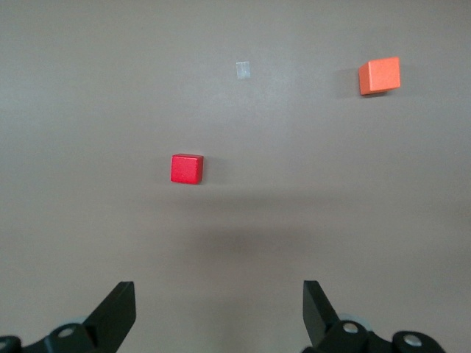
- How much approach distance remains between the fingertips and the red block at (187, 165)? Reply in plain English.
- 35 centimetres.
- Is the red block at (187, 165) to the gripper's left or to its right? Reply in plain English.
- Left, I think.
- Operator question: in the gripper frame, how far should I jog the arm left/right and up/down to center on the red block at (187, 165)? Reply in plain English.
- Move the gripper 8 centimetres left and 6 centimetres up.
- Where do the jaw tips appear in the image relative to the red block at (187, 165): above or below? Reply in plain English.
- The jaw tips appear below the red block at (187, 165) in the image.
